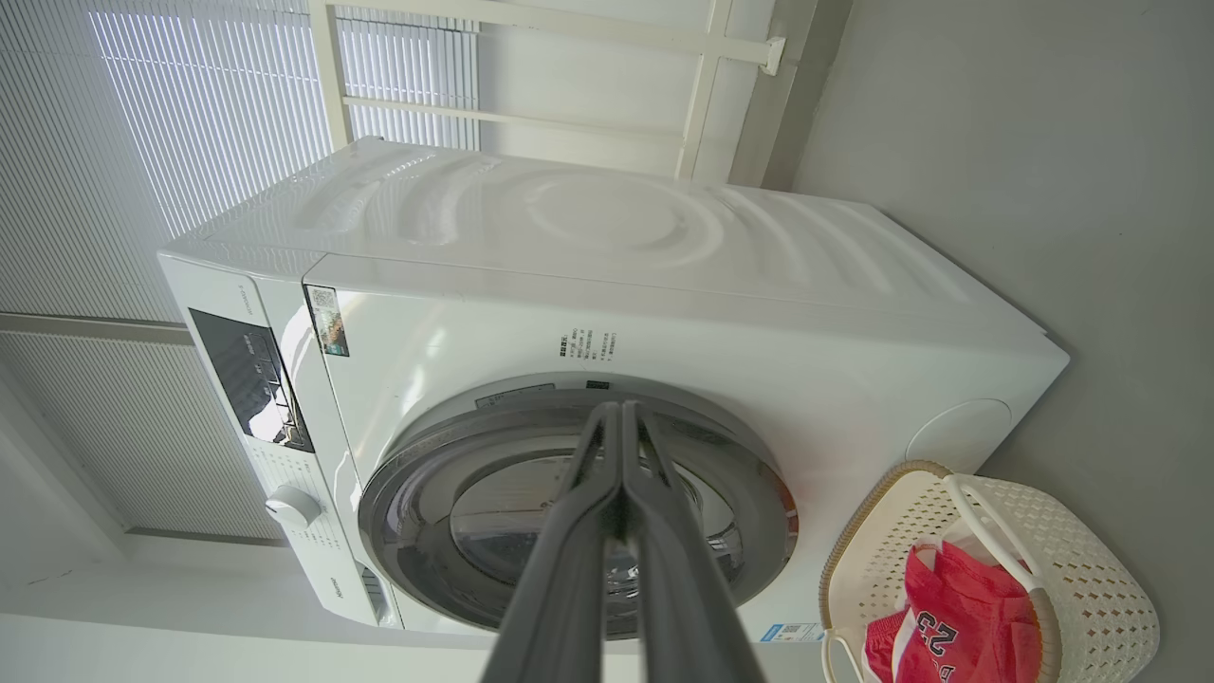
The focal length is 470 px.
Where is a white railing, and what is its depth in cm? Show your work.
Pixel: (706, 44)
Opposite edges: (321, 89), (711, 89)
Apparent size = 711 - 321 = 390 px
Actual size ≈ 91.6 cm
Depth = focal length * actual size / apparent size = 470 * 91.6 / 390 = 110.4 cm
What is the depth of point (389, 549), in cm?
50.6
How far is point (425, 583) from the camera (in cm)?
55.1
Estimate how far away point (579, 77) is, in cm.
116.1
